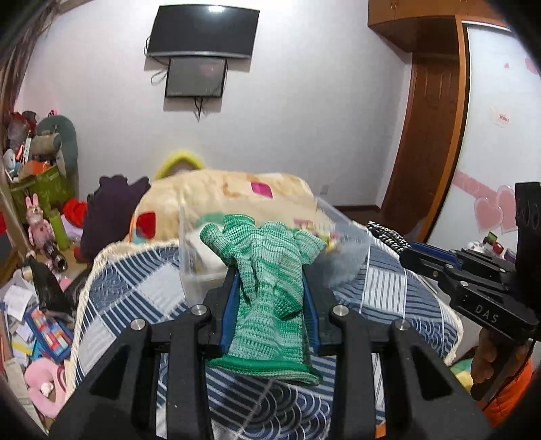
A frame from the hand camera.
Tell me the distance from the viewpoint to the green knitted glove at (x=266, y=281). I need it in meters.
~0.098m
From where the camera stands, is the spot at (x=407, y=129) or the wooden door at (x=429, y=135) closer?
The wooden door at (x=429, y=135)
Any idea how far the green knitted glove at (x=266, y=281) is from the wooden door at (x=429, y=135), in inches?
~88.0in
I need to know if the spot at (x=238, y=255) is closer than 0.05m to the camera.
No
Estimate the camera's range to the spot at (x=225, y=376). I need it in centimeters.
~16.2cm
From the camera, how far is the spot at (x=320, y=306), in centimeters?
~8.6cm
